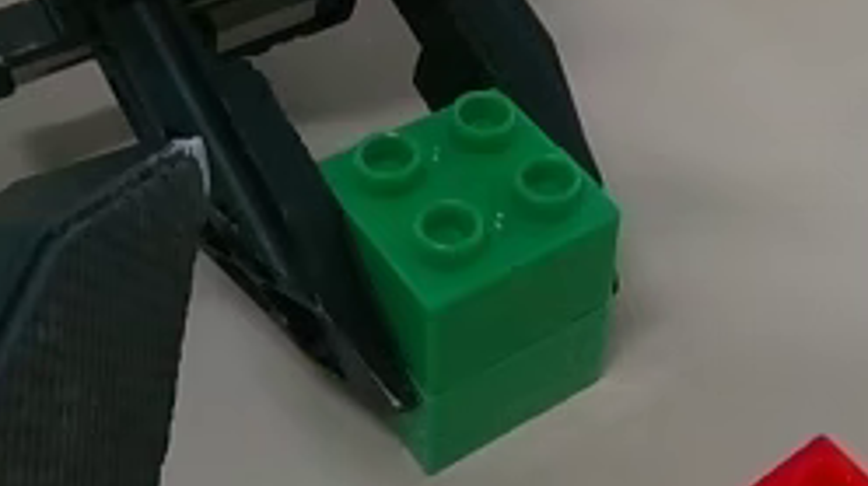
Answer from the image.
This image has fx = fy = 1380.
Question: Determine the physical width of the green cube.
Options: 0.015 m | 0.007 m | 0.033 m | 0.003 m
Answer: 0.033 m

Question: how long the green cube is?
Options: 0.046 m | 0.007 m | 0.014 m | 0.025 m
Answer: 0.046 m

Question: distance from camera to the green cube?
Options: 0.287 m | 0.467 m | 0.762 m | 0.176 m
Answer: 0.176 m

